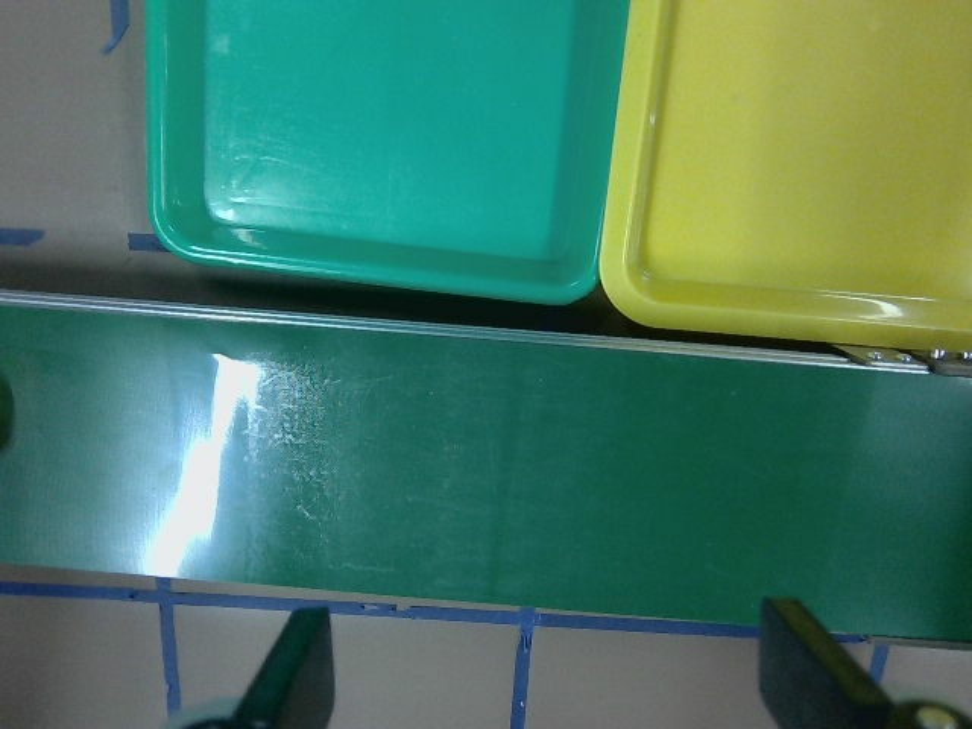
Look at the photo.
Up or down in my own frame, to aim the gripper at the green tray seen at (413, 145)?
The gripper should go up.
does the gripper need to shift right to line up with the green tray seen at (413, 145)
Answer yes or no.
No.
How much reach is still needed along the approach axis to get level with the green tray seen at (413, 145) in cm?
Something like 24.9 cm.
